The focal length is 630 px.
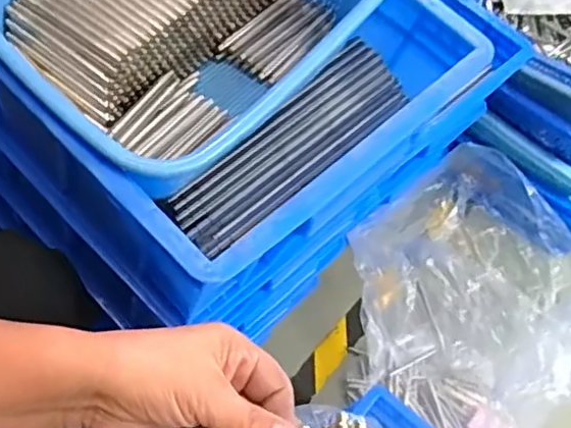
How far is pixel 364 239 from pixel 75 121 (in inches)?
22.84

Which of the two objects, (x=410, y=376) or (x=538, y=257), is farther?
(x=538, y=257)

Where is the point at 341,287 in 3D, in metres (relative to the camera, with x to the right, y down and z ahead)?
(0.077, 0.113, 0.965)

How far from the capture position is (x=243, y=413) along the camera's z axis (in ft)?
1.035

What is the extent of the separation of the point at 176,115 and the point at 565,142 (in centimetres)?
67.5

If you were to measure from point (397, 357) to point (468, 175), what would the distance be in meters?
0.331

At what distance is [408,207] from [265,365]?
66.2cm

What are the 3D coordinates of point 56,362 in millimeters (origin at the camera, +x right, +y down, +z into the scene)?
(-114, 74, 293)

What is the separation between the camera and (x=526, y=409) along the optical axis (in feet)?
2.664

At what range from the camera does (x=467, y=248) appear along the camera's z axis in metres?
1.050

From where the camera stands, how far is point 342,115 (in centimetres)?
53.4

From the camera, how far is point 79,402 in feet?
1.001

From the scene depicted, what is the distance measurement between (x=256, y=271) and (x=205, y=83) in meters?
0.159

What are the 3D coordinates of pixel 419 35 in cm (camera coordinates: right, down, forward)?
(10.0, -13.9, 54.5)

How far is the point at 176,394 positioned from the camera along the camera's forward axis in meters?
0.301

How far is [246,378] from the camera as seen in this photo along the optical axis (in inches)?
13.24

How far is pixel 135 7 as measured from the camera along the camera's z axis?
0.455 metres

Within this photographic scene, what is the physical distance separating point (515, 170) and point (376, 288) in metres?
0.292

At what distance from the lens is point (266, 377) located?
13.31 inches
